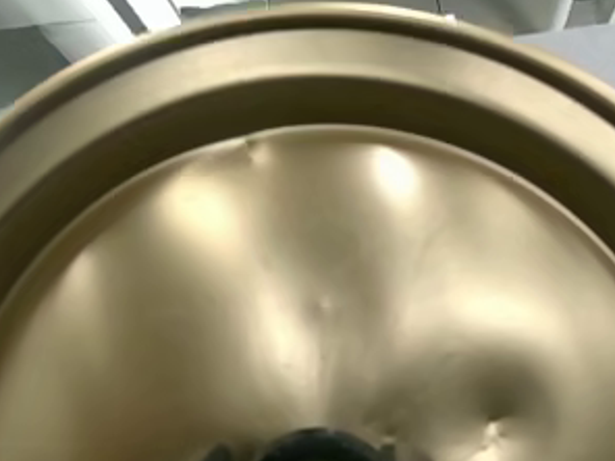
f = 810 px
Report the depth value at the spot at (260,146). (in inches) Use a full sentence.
From the viewpoint of this photo, the spot at (260,146) is 6.4 in away.

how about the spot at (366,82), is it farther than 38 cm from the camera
Nope

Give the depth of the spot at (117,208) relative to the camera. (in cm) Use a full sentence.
In this image, the depth of the spot at (117,208) is roughly 16.2 cm.

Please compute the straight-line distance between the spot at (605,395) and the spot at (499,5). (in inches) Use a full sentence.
distance from the spot at (605,395) to the spot at (499,5) is roughly 126.9 in

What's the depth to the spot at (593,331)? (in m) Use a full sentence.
The estimated depth of the spot at (593,331) from the camera is 0.146 m.

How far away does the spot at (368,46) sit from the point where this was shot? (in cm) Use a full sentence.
From the lens, the spot at (368,46) is about 15.6 cm away.

